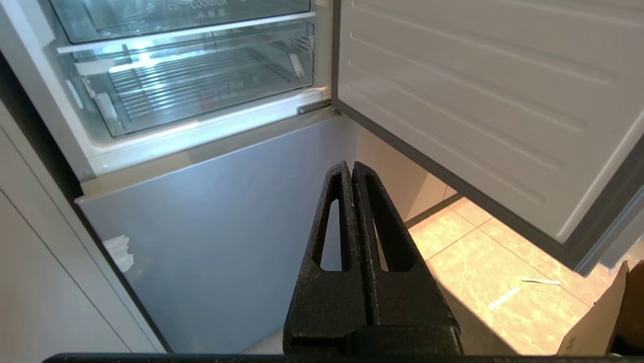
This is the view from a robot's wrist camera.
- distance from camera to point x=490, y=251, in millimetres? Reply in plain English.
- About 1459 mm.
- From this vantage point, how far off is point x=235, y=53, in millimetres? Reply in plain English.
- I'd say 646 mm.
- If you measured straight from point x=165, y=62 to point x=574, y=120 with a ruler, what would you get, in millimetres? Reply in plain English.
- Roughly 621 mm in a straight line.
